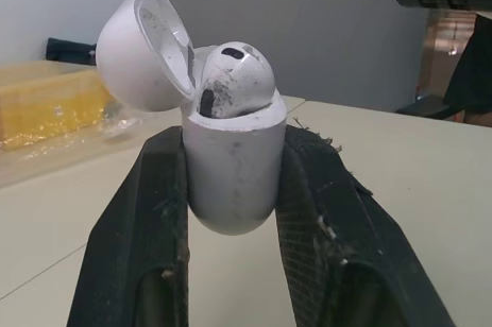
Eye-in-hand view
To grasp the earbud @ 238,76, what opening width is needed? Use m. Something like 0.014 m.
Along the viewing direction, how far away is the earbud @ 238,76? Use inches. Its depth is about 2.9 in.
